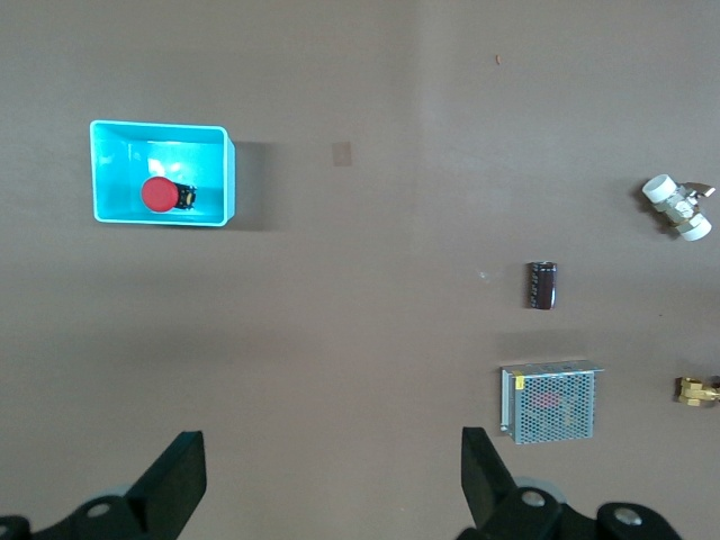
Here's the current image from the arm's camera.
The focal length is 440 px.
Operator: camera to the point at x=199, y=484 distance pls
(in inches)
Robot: around 5.7 inches
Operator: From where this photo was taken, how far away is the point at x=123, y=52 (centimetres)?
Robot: around 52.0 centimetres
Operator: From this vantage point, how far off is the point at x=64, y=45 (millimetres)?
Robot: around 515 millimetres
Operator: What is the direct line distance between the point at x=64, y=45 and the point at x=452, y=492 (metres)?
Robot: around 0.778 metres
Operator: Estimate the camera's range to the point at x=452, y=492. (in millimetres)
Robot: around 639 millimetres
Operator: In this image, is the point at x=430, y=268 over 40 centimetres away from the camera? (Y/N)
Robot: Y
